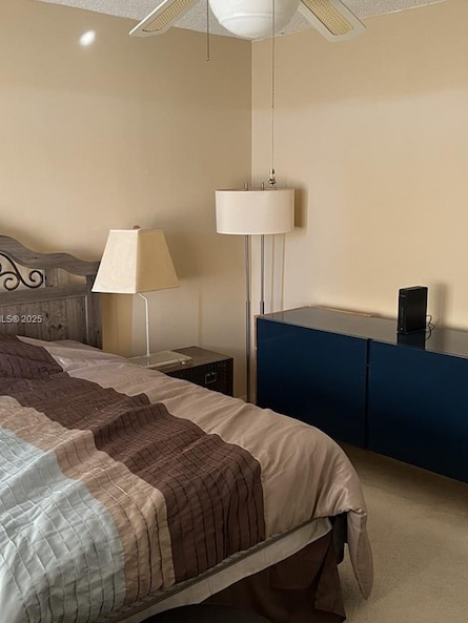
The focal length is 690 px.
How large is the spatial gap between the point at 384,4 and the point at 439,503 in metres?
2.47

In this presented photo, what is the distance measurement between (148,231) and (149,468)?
1746mm

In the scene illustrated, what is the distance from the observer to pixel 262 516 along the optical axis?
82.5 inches

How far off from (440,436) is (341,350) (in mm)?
647

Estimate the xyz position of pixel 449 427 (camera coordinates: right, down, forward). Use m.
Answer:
(0.95, 0.51, 2.99)

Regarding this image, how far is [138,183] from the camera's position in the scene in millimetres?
3916

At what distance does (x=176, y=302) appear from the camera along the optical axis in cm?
418

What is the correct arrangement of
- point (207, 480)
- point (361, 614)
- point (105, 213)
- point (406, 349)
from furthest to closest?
1. point (105, 213)
2. point (406, 349)
3. point (361, 614)
4. point (207, 480)

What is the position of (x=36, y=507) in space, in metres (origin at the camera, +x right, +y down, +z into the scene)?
(-0.53, 0.53, 1.85)

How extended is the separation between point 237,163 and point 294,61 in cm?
70

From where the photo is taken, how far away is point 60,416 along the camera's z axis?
101 inches

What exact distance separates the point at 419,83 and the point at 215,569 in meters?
2.63

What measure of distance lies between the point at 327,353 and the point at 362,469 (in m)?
0.69

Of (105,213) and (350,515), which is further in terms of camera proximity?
(105,213)

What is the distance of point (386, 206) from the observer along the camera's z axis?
3.73m

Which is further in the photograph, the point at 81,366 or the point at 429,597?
the point at 81,366

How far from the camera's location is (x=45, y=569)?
162cm

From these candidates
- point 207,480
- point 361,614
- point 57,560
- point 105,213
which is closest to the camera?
point 57,560

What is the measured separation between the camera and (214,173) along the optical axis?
168 inches

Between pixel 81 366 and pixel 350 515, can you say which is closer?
pixel 350 515

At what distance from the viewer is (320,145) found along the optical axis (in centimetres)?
404

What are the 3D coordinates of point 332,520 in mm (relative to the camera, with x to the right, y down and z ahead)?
(341, 722, 2355)

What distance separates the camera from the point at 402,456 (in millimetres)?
3211
